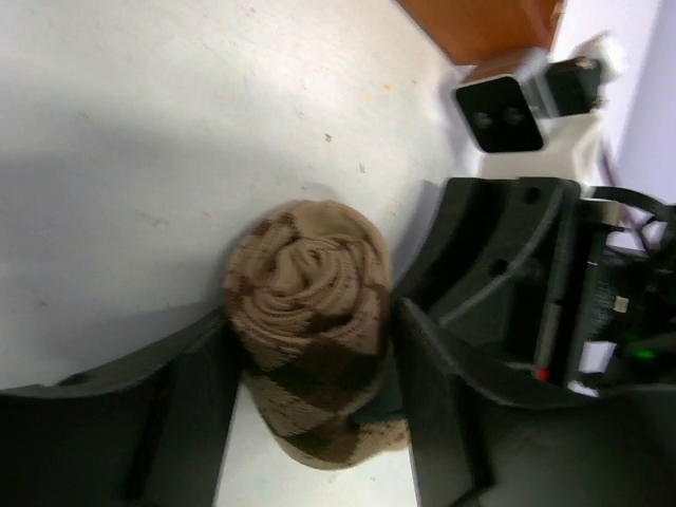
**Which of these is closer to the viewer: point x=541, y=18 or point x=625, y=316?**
point x=541, y=18

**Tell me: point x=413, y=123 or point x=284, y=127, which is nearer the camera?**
point x=284, y=127

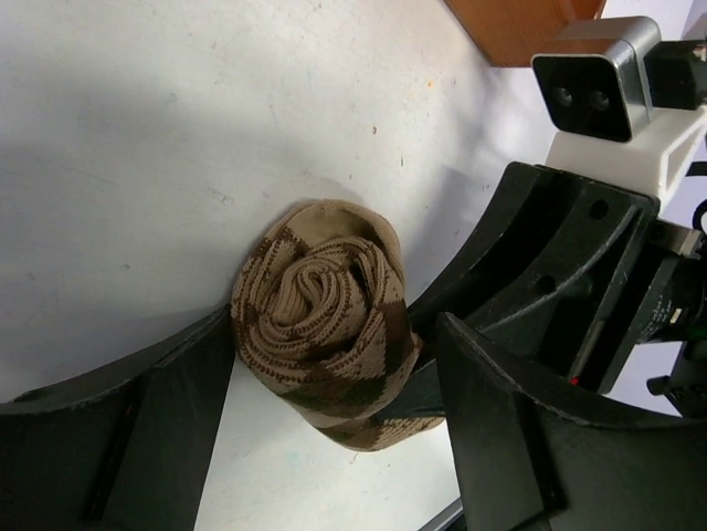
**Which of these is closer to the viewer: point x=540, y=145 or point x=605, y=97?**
point x=605, y=97

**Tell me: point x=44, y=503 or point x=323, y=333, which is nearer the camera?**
point x=44, y=503

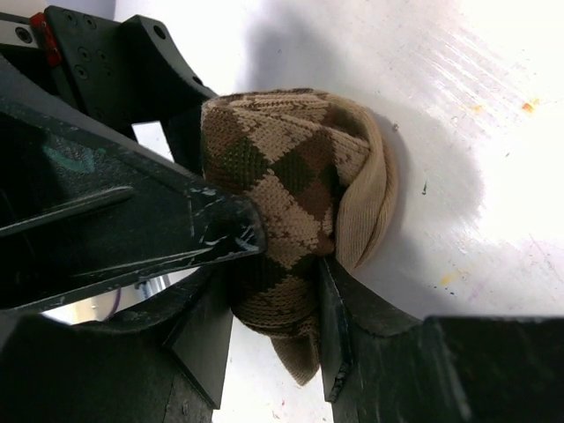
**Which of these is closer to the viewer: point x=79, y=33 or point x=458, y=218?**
point x=458, y=218

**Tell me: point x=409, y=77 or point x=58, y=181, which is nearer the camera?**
point x=58, y=181

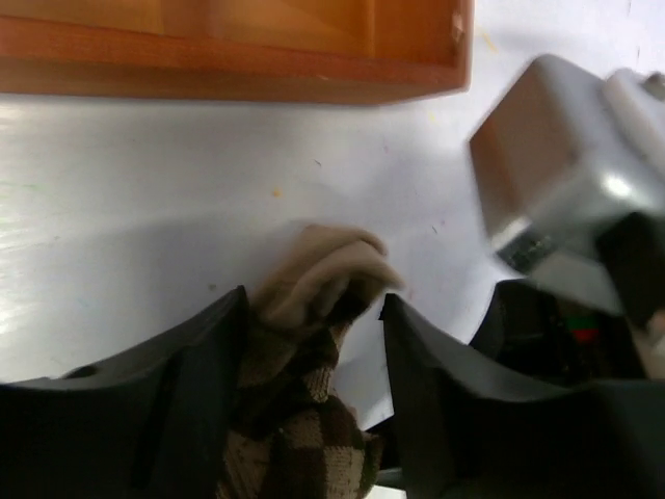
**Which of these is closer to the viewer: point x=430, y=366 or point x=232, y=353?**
point x=430, y=366

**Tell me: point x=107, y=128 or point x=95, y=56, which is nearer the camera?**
point x=95, y=56

